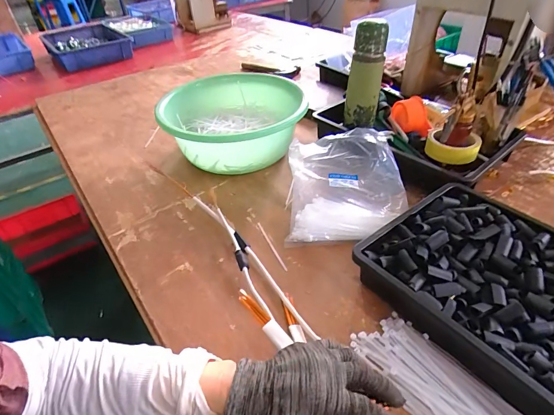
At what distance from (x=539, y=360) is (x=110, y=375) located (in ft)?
1.403

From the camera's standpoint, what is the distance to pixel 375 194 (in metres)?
0.588

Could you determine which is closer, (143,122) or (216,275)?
(216,275)

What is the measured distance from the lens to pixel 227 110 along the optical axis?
0.821 metres

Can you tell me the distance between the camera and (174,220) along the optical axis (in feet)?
1.996

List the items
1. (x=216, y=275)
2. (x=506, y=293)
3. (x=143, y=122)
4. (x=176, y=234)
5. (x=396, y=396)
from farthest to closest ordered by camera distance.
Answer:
(x=143, y=122) > (x=176, y=234) > (x=216, y=275) > (x=506, y=293) > (x=396, y=396)

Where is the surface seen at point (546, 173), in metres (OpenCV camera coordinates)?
(0.515, -0.065, 0.647)

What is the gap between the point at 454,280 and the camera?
0.422 m

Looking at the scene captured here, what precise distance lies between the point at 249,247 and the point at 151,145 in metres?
0.415

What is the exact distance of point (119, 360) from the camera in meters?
0.338

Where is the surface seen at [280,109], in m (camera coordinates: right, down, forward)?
(0.008, -0.250, 0.860)

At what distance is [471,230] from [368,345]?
0.730 feet

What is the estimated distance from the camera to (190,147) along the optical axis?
638 mm

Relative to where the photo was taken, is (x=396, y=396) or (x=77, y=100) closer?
(x=396, y=396)

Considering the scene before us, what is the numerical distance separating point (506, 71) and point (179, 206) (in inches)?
27.97

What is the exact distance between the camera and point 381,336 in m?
0.414

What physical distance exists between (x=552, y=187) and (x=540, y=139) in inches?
7.59

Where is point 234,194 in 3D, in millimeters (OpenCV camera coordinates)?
(-81, -26, 643)

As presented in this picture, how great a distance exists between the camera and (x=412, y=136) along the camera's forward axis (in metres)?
0.717

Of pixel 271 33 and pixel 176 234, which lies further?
pixel 271 33

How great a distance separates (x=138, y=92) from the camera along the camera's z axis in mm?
1093

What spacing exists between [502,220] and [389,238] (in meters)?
0.163

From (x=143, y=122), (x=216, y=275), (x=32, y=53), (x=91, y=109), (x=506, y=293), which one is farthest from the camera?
(x=32, y=53)
